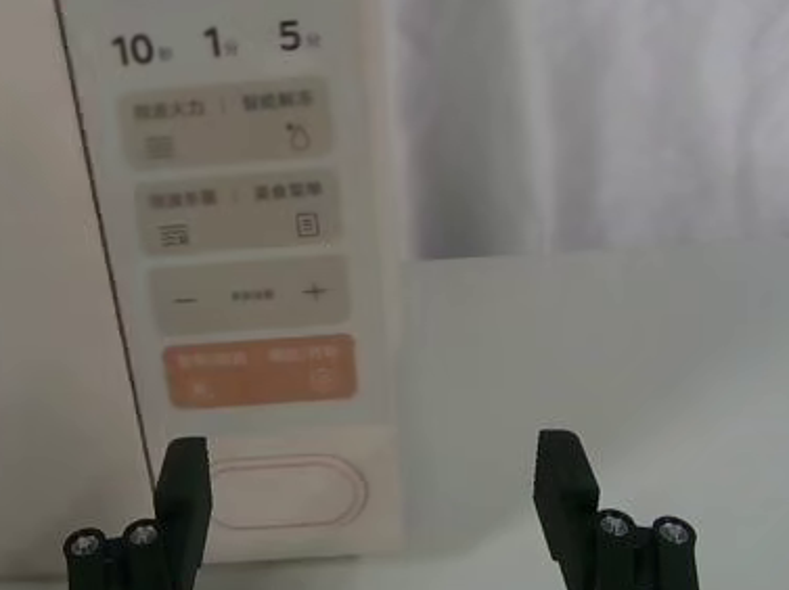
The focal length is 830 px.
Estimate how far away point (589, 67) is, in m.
0.561
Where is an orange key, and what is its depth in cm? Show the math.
Position in the image: (262, 371)
Edge pixels: (167, 378), (355, 365)
Size in pixels = √((355 − 167)² + (378 − 365)²) = 188 px
Real size ≈ 5.8 cm
Depth = focal length × real size / size in pixels = 830 × 5.8 / 188 = 25.6 cm
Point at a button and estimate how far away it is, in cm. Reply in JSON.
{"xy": [287, 490], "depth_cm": 26.8}
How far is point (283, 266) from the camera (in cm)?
24.1
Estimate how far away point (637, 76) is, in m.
0.561
